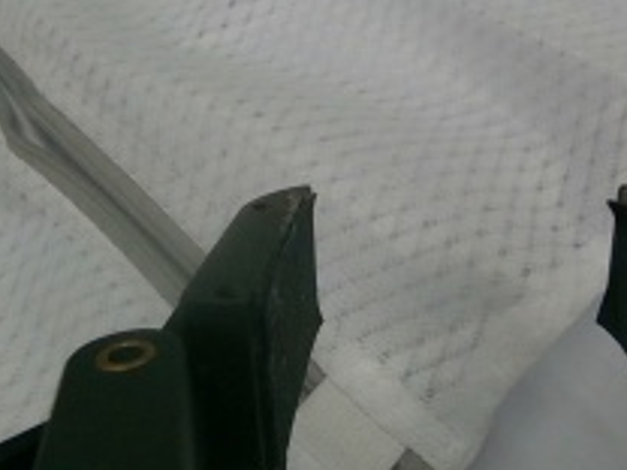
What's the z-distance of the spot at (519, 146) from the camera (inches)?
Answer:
Approximately 6.3 in
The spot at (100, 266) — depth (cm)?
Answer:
Approximately 17.9 cm
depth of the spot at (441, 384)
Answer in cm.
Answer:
Approximately 14.0 cm
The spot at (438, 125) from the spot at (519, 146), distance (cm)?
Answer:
Approximately 2.2 cm
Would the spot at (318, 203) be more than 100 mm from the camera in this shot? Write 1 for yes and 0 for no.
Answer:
1
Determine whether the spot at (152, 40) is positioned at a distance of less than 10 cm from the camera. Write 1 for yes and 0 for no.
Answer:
0
